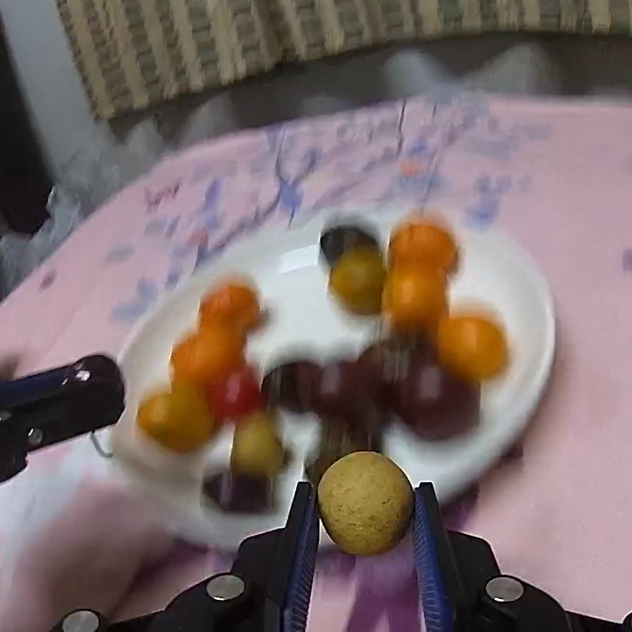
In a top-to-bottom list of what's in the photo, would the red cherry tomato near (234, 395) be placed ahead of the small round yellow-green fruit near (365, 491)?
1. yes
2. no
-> 1.
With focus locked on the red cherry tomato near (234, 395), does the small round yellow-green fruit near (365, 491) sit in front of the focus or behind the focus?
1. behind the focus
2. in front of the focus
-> 2.
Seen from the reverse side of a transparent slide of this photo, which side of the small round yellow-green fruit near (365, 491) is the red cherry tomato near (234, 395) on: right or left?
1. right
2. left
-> 1.
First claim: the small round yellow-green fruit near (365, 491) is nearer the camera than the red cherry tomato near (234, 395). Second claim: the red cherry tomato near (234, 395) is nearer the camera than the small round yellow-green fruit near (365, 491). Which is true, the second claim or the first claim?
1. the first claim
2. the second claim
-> 1.
